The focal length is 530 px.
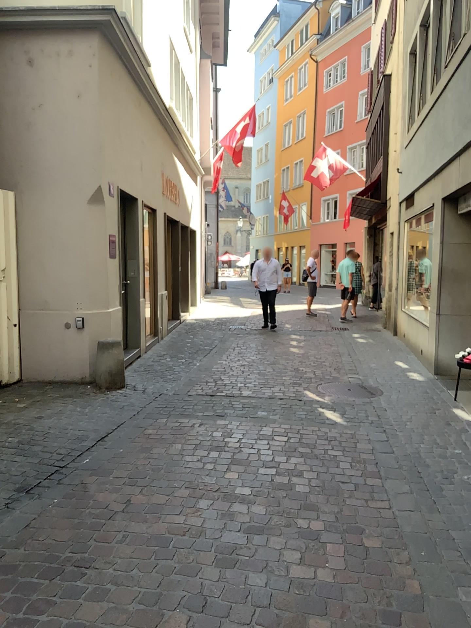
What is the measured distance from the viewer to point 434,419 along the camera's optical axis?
478 cm

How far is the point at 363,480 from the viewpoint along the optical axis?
3.44m

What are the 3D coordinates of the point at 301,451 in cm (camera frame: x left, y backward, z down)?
(-49, -395, 104)

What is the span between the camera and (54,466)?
363cm

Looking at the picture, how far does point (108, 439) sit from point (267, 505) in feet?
5.40

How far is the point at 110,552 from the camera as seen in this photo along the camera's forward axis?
8.32 feet

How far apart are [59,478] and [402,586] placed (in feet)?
7.19

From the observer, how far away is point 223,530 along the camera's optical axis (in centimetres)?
275

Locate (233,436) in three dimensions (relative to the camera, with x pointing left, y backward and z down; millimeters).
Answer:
(28, -4266, 1008)

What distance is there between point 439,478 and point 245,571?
173cm

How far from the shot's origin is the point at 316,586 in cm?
230

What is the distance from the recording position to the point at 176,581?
2305 millimetres

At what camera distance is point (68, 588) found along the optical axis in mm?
2256

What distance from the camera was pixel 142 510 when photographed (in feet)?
9.73

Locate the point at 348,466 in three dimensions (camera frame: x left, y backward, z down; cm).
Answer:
(-78, -368, 108)
